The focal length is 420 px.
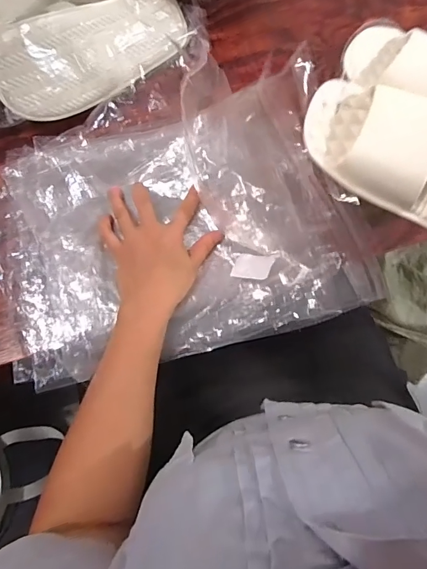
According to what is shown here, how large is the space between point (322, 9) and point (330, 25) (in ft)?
0.114

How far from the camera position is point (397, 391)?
1.905 feet

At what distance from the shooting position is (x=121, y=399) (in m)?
0.411

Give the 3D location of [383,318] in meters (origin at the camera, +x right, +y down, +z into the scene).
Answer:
(0.389, 0.075, 0.993)

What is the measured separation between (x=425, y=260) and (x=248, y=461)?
897 millimetres

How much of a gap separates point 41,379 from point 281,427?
0.261 metres

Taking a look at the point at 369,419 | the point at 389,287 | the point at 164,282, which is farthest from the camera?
the point at 389,287

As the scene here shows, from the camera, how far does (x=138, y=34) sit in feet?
1.663

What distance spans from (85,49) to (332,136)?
313 millimetres

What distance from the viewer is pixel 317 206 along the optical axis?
0.507 metres

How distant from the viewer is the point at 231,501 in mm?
279

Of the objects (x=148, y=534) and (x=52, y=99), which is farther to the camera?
(x=52, y=99)

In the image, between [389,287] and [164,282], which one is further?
[389,287]

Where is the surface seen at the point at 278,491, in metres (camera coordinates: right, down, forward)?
(0.041, 0.132, 0.281)

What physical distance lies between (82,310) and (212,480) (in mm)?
250

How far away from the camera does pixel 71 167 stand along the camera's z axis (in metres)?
0.470

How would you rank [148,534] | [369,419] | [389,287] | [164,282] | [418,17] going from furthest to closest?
[389,287], [418,17], [164,282], [369,419], [148,534]

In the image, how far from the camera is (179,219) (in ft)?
1.610

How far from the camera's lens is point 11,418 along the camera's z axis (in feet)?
3.786

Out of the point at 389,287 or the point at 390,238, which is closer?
the point at 390,238

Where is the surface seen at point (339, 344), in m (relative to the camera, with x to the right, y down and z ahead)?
(0.161, 0.075, 0.553)

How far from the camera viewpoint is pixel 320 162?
0.403 metres

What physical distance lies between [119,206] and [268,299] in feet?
0.678
